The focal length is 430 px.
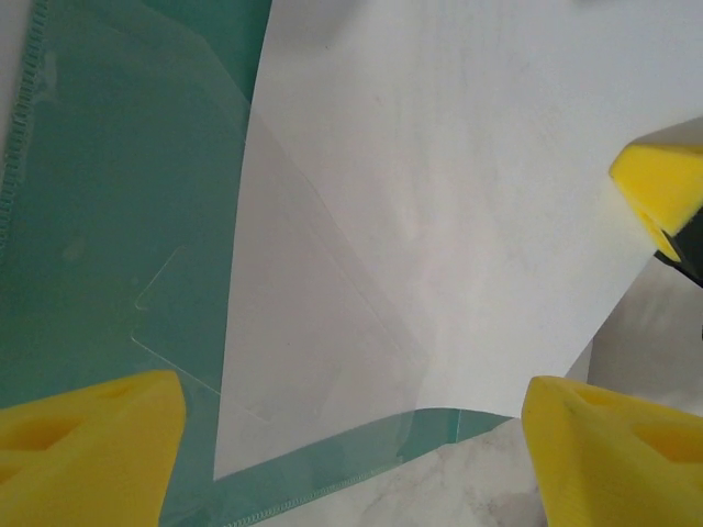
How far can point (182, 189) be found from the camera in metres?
0.13

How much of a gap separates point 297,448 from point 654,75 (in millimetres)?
212

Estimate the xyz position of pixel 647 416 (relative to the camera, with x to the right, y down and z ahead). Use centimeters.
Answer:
(5.0, 2.6, 7.1)

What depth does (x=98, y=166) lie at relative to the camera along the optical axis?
0.365 ft

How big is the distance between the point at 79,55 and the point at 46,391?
3.34 inches

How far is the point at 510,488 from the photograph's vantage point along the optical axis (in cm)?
39.4

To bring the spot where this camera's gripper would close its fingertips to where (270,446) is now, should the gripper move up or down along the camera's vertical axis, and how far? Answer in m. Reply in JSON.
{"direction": "down", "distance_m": 0.042}

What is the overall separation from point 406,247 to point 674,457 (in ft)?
0.50

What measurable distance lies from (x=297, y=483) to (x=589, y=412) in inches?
5.58

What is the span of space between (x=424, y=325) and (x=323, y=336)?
0.08 metres

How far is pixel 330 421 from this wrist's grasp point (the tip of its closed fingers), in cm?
10.5

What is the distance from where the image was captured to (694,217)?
17.6 cm

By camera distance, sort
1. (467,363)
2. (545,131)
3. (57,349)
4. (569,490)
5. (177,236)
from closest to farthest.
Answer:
1. (569,490)
2. (57,349)
3. (177,236)
4. (545,131)
5. (467,363)

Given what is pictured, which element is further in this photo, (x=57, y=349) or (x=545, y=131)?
(x=545, y=131)

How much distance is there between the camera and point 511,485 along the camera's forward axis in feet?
1.30

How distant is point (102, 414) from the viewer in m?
0.07

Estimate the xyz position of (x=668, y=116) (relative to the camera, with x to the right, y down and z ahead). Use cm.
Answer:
(13.3, -6.0, 17.8)

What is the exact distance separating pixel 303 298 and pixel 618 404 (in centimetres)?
11.7

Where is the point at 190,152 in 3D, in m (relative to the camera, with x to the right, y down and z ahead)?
(-0.048, -0.033, 0.130)

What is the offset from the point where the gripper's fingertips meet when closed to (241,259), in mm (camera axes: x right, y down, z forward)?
(-38, -30, 52)

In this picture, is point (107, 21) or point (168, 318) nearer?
point (107, 21)

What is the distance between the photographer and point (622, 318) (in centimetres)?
63.1

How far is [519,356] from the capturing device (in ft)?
0.81

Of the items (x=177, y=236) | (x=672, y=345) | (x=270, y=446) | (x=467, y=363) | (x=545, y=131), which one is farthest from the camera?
(x=672, y=345)

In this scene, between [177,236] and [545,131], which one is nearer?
[177,236]

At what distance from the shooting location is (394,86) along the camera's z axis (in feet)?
0.61

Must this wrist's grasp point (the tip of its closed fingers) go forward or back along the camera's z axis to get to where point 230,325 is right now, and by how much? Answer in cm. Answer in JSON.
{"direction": "forward", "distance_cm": 5.1}
